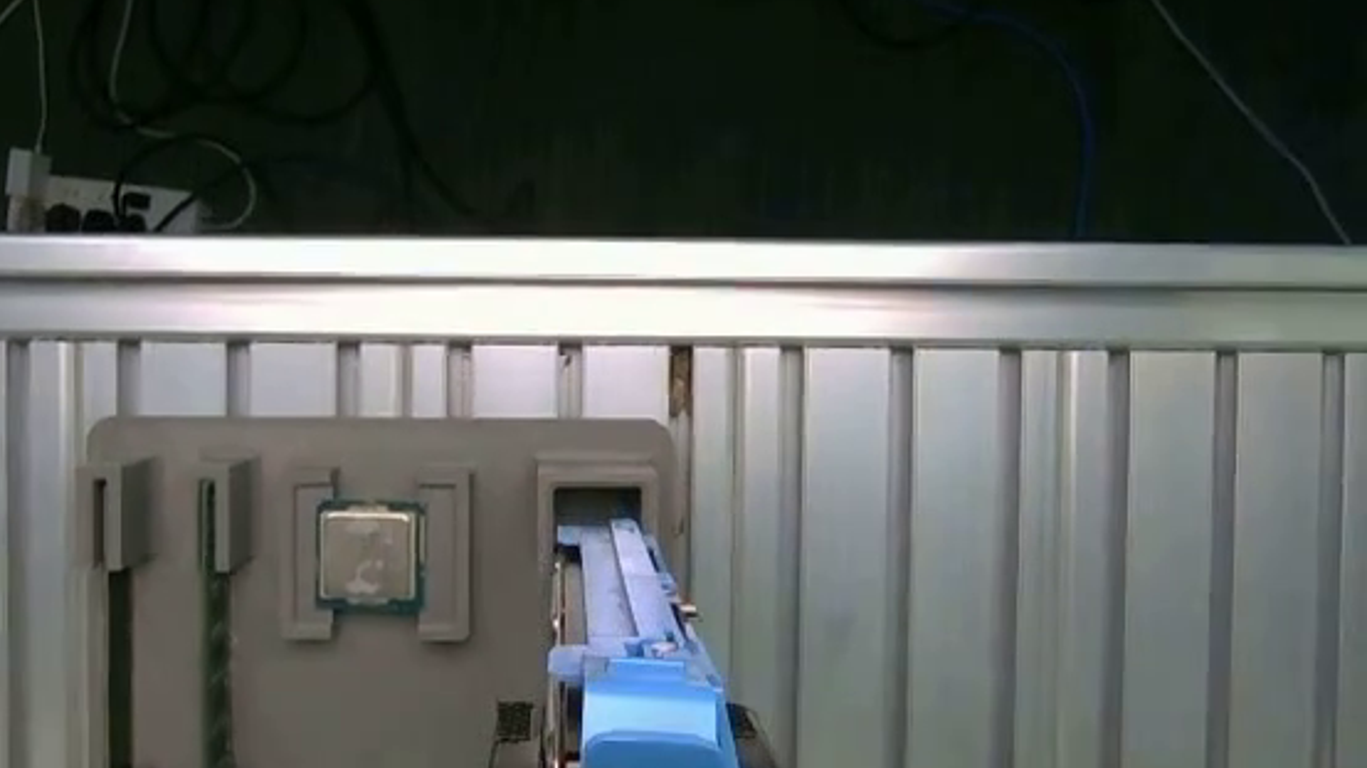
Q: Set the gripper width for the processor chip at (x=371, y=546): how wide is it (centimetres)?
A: 3 cm, roughly.
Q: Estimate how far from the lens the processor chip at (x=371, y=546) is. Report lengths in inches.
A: That's 13 in.
